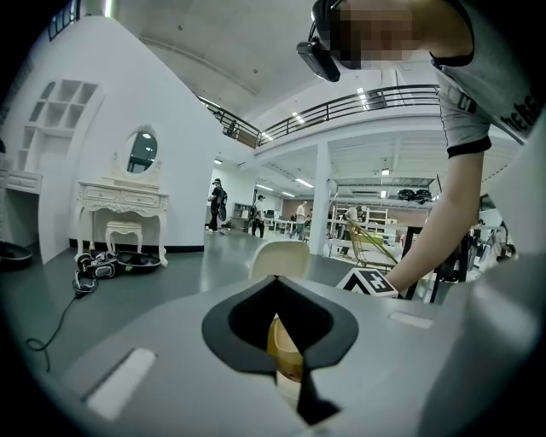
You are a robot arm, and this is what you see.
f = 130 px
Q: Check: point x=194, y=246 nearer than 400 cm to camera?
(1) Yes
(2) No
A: (1) Yes
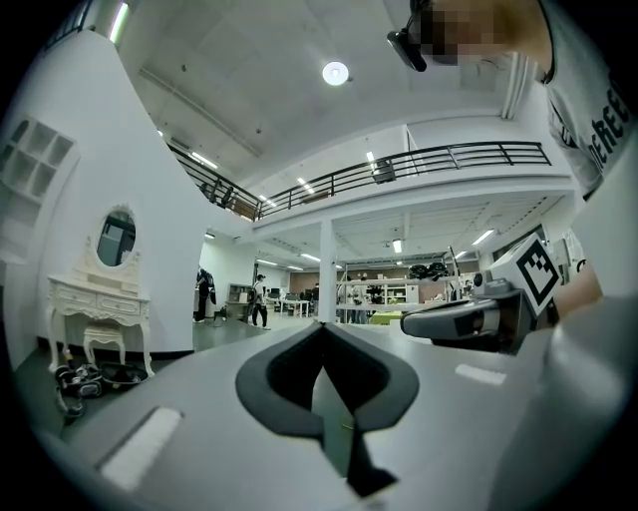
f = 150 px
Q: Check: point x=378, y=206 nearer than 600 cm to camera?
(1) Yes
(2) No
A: (1) Yes
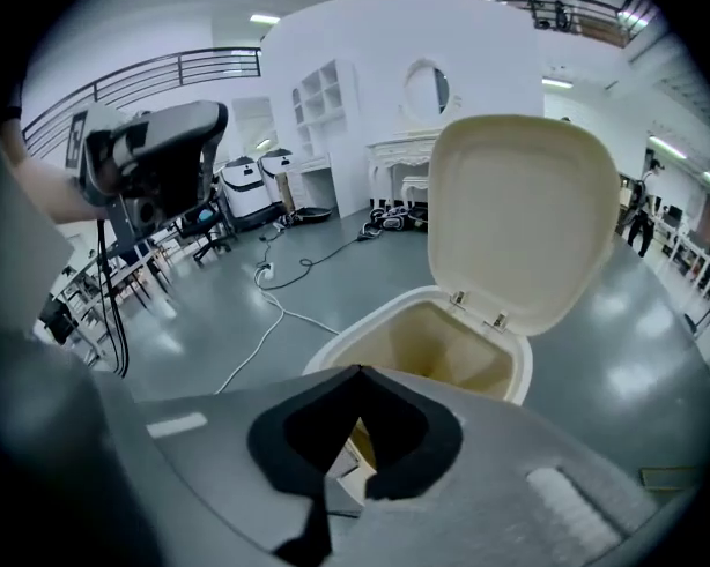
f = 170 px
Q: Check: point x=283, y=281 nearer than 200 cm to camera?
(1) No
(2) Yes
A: (2) Yes
